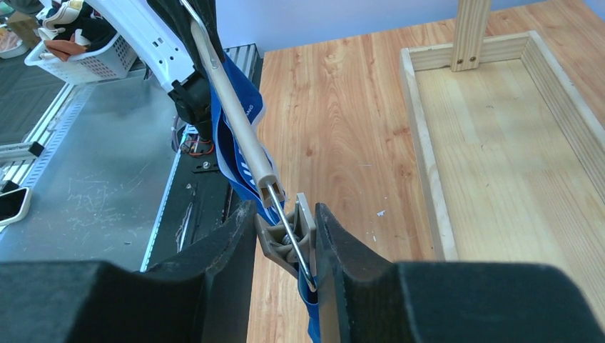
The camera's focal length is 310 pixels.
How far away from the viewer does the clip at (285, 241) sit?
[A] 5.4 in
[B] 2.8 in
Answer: [A]
